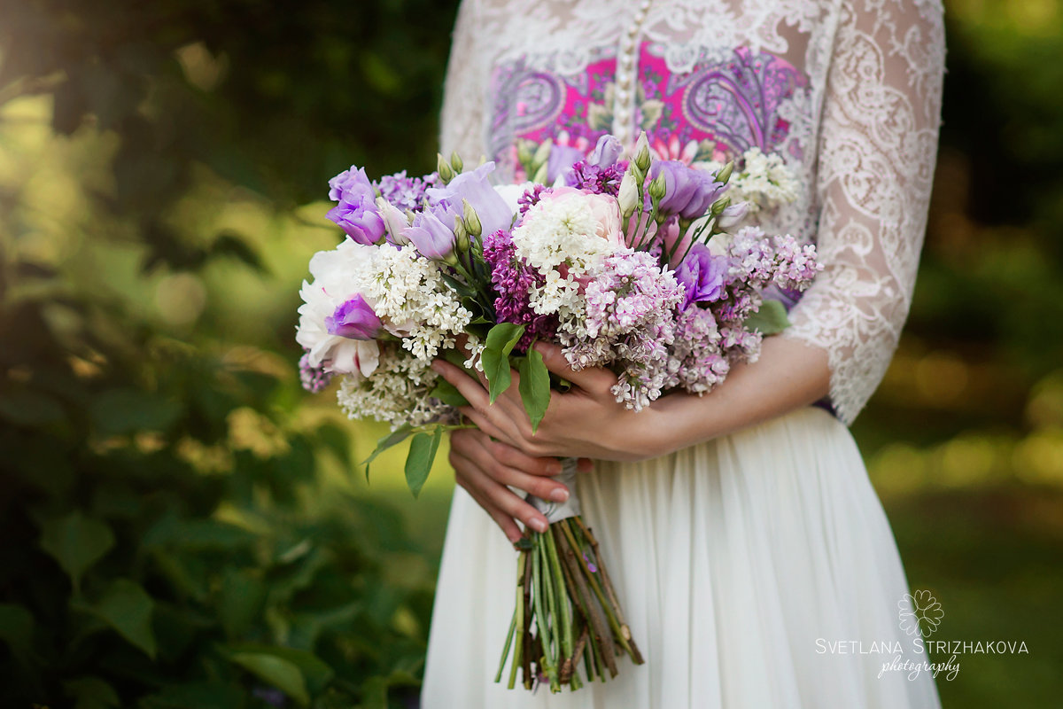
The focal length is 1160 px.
The width of the bridal bouquet near column 531, row 289 is 41.5 cm.
The real-world width of the white ribbon wrap near column 560, row 506 is close to 4.6 cm.
The depth at the white ribbon wrap near column 560, row 506 is 97.8 cm.
The white ribbon wrap near column 560, row 506 and the bridal bouquet near column 531, row 289 are 23.1 cm apart.
